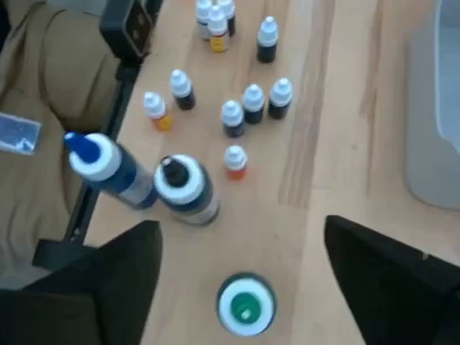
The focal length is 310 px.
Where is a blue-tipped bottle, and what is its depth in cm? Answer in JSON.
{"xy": [103, 163], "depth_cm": 18.9}
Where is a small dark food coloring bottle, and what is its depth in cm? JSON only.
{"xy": [281, 95], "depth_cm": 25.4}
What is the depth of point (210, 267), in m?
0.254
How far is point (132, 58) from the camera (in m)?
0.311
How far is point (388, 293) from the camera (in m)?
0.074
